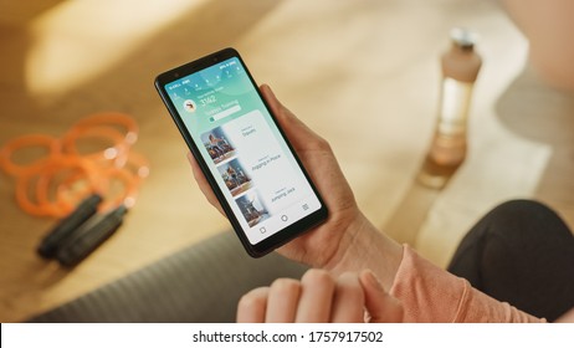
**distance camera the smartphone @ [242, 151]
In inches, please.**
32.3

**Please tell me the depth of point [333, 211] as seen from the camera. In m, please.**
0.848

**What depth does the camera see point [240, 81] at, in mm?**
827

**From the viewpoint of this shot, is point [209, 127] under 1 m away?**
Yes

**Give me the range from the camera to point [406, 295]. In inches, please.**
32.0

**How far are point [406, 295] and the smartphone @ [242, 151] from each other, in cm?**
16.2

